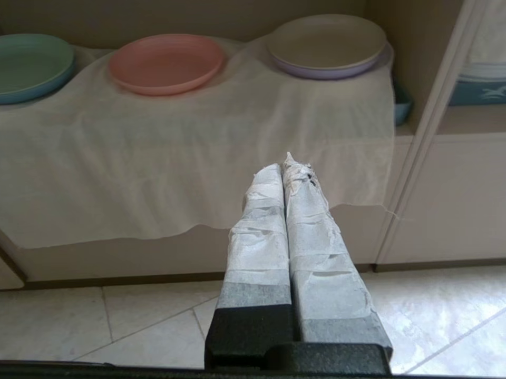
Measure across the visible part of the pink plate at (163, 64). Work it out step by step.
True size: about 19.5 cm
Endpoints: (108, 68), (223, 60)
Size in pixels = sqrt((223 - 108)^2 + (68 - 60)^2) = 115 px
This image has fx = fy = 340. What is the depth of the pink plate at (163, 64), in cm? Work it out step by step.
Distance from the camera = focal length * true size / size in pixels = 340 * 19.5 / 115 = 57.7 cm
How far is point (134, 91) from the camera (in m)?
0.53
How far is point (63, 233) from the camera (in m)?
0.65
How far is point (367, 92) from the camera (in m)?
0.52
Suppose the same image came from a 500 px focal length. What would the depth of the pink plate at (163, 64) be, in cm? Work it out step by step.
Distance from the camera = focal length * true size / size in pixels = 500 * 19.5 / 115 = 84.8 cm
